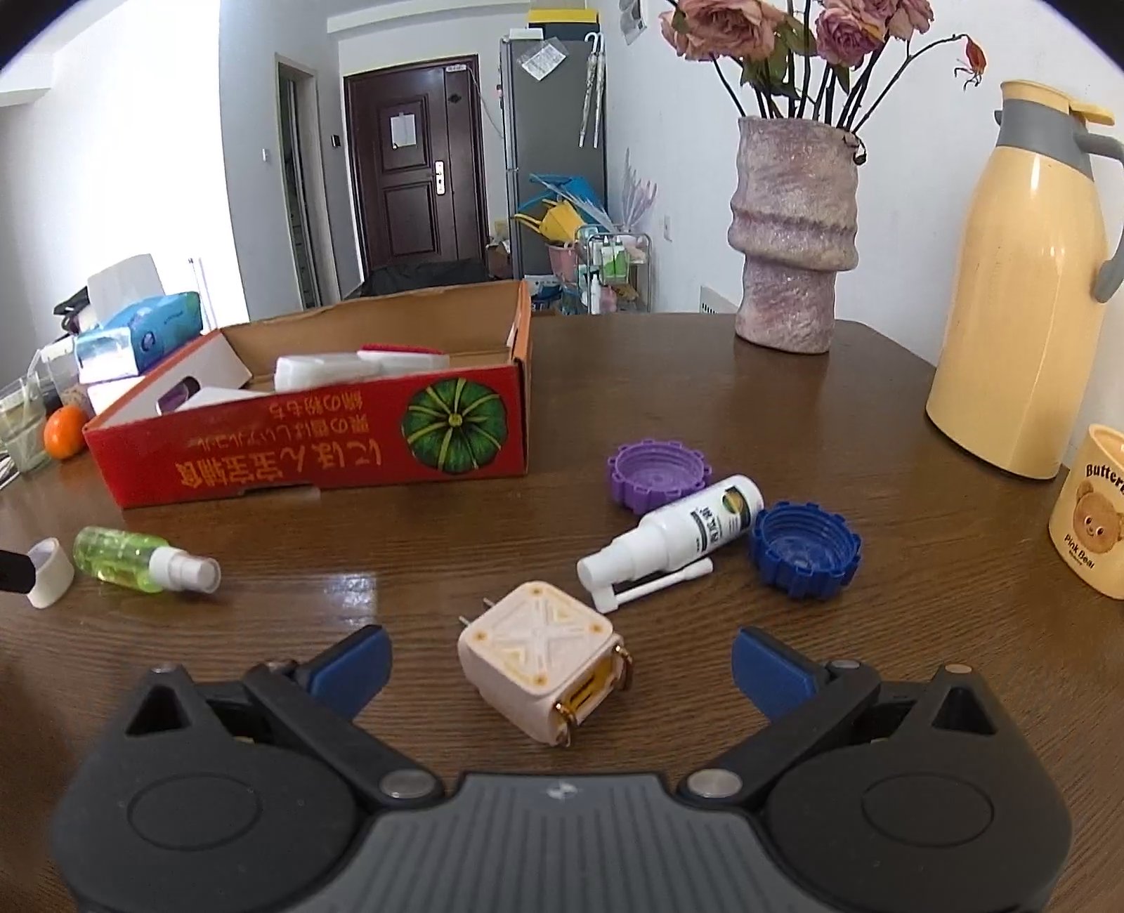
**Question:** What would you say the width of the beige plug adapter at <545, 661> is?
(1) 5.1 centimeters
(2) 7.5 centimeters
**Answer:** (1)

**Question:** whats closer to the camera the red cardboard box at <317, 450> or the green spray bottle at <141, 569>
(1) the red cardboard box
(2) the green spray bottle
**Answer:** (2)

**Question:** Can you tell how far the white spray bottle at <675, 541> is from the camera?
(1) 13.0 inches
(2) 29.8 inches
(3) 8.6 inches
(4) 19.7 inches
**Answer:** (3)

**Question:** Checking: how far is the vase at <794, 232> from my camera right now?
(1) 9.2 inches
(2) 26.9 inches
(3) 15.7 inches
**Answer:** (3)

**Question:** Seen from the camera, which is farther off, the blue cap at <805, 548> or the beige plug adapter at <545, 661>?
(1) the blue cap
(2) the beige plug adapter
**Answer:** (1)

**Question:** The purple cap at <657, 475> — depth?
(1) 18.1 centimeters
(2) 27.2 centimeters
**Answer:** (2)

